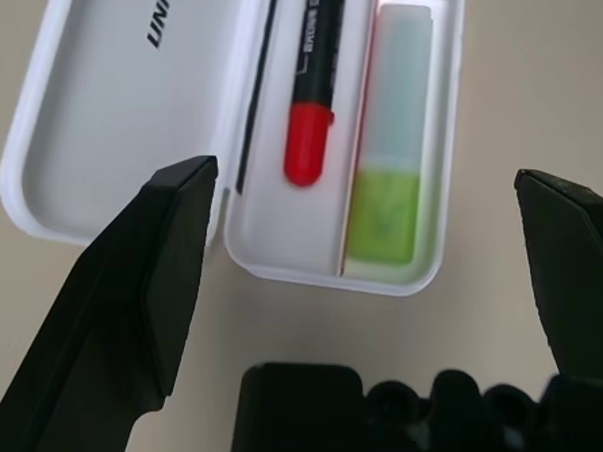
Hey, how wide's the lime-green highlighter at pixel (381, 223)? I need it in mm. about 25 mm
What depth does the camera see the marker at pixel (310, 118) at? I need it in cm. about 22.1 cm
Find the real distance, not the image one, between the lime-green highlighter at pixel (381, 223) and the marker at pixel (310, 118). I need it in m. about 0.052 m
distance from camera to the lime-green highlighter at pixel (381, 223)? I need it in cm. about 20.8 cm
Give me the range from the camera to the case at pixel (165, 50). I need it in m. about 0.199 m
